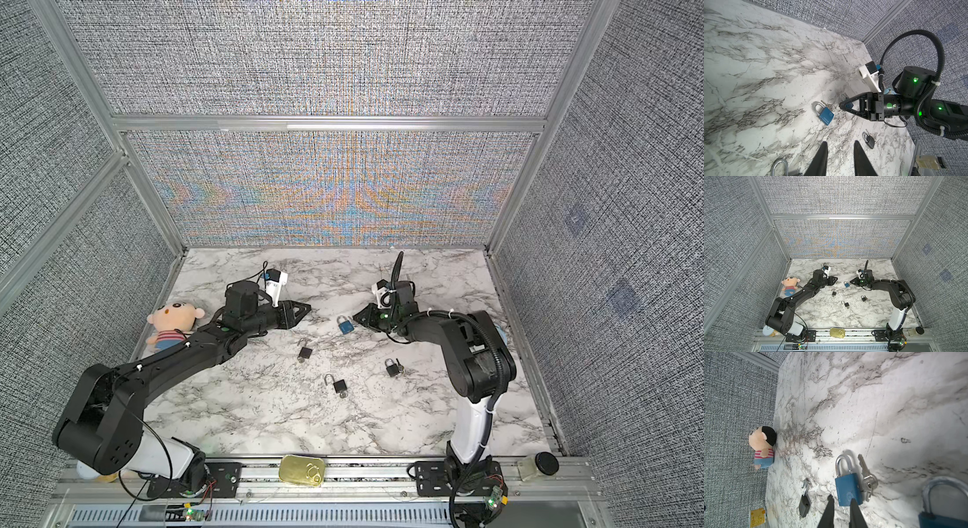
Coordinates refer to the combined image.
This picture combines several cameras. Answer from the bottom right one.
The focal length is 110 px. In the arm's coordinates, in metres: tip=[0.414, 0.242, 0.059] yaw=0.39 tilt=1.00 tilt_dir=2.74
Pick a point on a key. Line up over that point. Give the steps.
Key: pixel (867, 477)
Going straight down, the gripper lands at: (869, 494)
Gap right in the picture: about -0.001 m
Gap up in the picture: about 0.018 m
Picture right, in the arm's axes = (cos(yaw), sin(yaw)) = (cos(0.39), sin(0.39)) = (0.925, 0.380)
Picture up, in the arm's axes = (-sin(yaw), cos(yaw)) = (-0.380, 0.925)
Move = gap right * picture right + gap up * picture up = -0.001 * (0.925, 0.380) + 0.018 * (-0.380, 0.925) = (-0.008, 0.016) m
New position = tip + move = (0.414, 0.242) + (-0.008, 0.016) = (0.406, 0.258) m
Distance to move = sqrt((-0.008)^2 + 0.016^2) = 0.018 m
Lined up before the move (within 0.02 m)? 0.018 < 0.02, so yes
